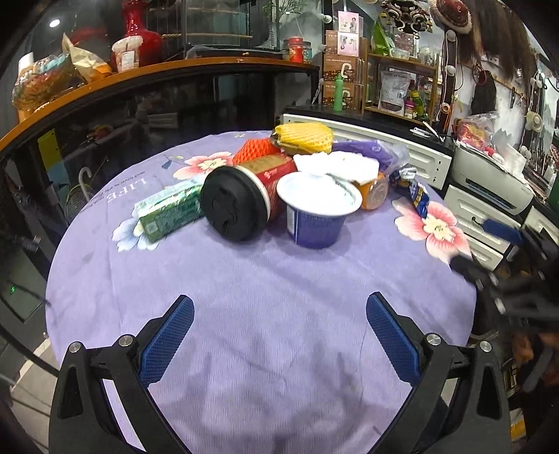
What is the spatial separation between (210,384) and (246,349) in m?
0.042

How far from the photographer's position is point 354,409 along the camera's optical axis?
4.42 inches

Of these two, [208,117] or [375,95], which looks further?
[208,117]

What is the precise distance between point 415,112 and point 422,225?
90.4 centimetres

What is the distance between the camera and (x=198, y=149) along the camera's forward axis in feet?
1.716

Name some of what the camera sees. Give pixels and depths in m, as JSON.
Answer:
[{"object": "trash", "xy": [280, 189], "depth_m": 0.218}, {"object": "table", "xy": [245, 314], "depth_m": 0.178}]

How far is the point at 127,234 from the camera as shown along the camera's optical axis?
0.259m

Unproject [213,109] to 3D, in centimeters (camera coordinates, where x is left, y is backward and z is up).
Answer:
(51.6, -141.7, 98.2)

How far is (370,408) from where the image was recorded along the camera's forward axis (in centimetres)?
11.0

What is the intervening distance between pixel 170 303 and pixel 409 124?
1079 millimetres

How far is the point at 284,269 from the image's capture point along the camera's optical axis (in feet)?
0.719

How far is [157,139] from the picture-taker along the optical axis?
1464mm

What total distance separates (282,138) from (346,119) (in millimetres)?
671

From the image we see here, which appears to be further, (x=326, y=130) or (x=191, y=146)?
(x=191, y=146)

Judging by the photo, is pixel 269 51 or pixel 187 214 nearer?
pixel 187 214

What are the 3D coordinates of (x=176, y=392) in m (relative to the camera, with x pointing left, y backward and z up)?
(0.081, -0.119, -0.123)

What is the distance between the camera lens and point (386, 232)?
26.4 cm

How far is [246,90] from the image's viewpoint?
1321 millimetres
